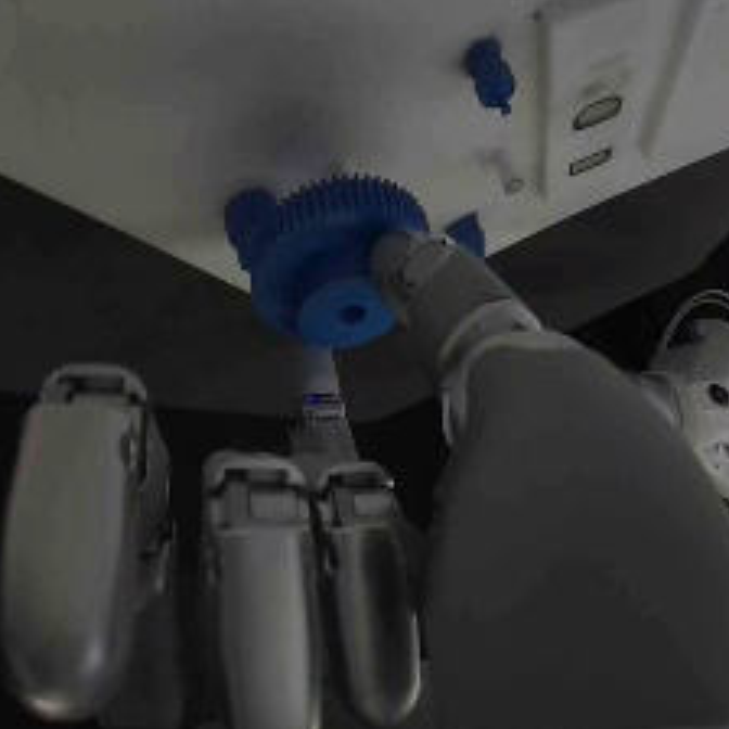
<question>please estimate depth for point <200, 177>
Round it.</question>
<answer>15 centimetres</answer>
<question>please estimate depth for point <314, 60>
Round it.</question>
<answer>12 centimetres</answer>
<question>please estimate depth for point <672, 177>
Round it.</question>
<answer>26 centimetres</answer>
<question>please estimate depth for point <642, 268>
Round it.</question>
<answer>46 centimetres</answer>
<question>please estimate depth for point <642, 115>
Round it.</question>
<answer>19 centimetres</answer>
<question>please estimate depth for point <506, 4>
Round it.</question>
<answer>12 centimetres</answer>
